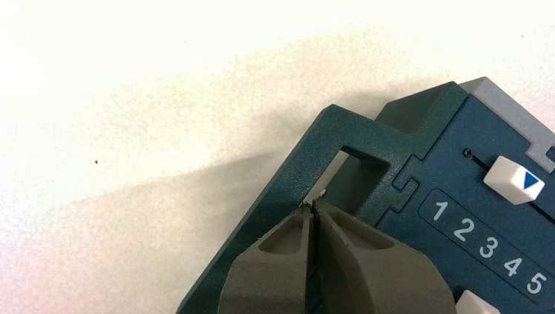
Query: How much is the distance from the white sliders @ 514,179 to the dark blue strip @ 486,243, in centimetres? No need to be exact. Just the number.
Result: 3
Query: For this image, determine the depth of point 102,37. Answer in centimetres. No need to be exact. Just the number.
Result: 21
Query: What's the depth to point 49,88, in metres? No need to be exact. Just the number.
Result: 0.21
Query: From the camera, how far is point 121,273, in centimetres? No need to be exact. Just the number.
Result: 21
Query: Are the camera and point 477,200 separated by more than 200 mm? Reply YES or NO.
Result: NO
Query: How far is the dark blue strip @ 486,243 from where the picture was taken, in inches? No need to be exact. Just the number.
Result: 5
